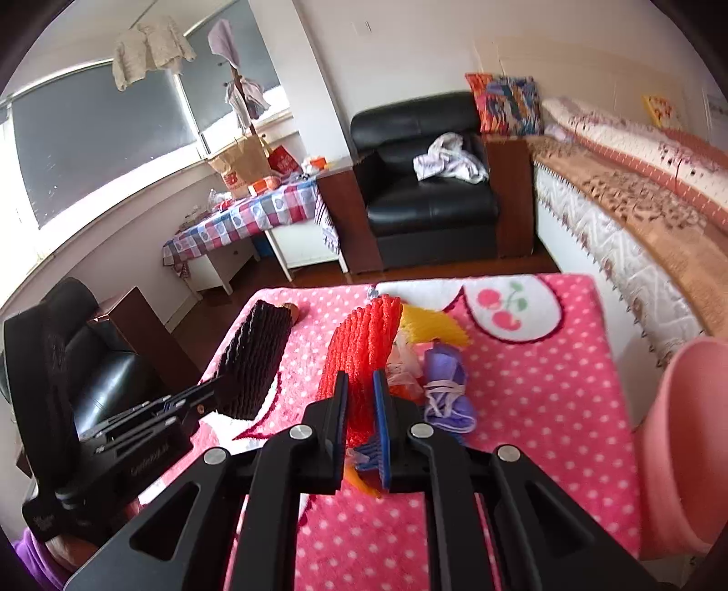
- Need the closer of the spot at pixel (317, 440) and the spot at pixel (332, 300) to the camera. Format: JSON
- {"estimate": "spot at pixel (317, 440)"}
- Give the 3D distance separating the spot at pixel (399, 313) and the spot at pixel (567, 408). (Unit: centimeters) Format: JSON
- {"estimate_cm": 18.1}
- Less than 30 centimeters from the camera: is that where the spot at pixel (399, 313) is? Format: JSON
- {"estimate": true}
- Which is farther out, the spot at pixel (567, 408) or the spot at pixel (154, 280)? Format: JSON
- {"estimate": "spot at pixel (154, 280)"}
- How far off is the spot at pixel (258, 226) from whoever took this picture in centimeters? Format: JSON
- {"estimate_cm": 136.6}
